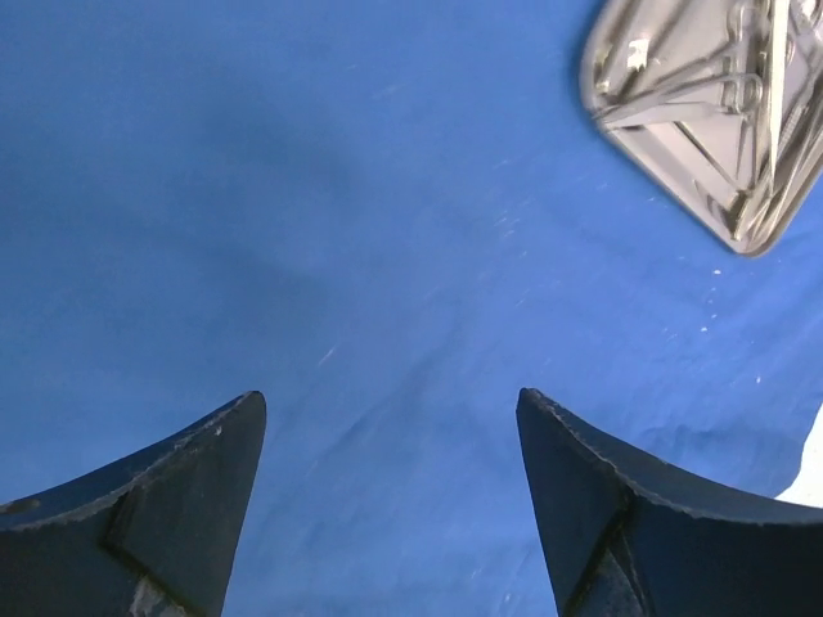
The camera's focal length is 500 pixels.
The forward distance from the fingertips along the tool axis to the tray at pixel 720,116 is 21.8 cm.
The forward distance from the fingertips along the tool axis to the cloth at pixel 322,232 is 10.2 cm.
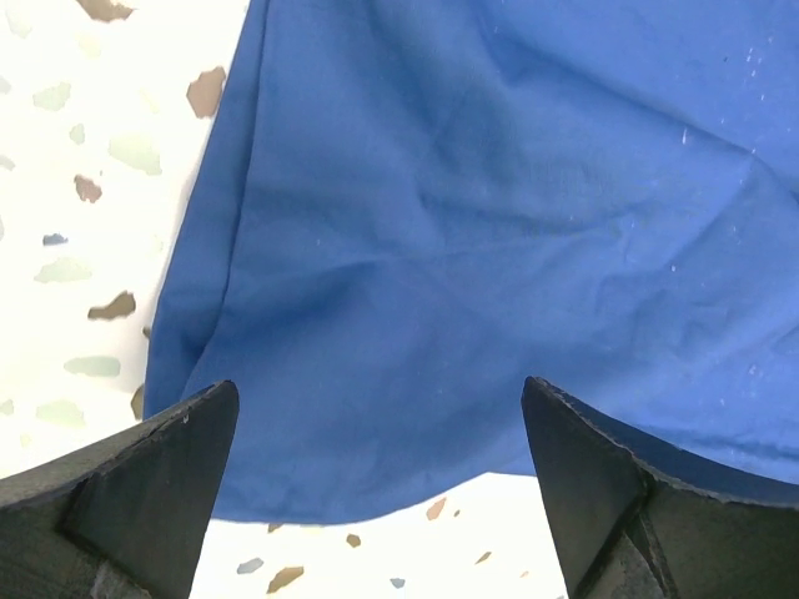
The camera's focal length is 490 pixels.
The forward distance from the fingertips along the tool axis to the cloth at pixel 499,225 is 11.7 cm.
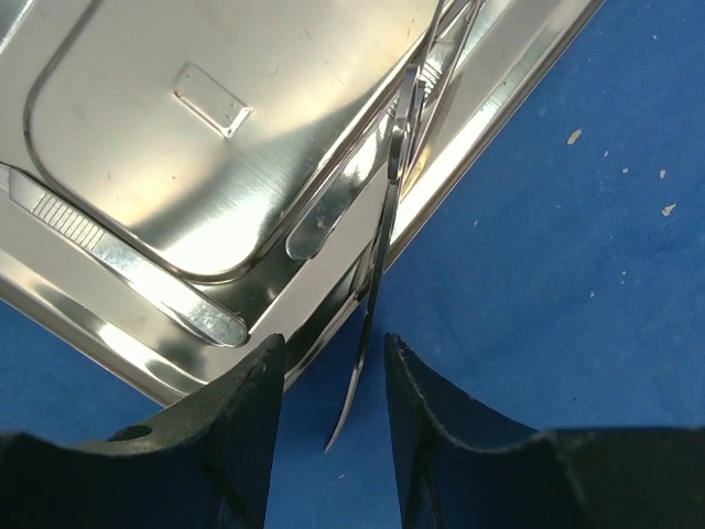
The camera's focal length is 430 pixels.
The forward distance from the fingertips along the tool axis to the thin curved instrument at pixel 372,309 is 1.4 cm.
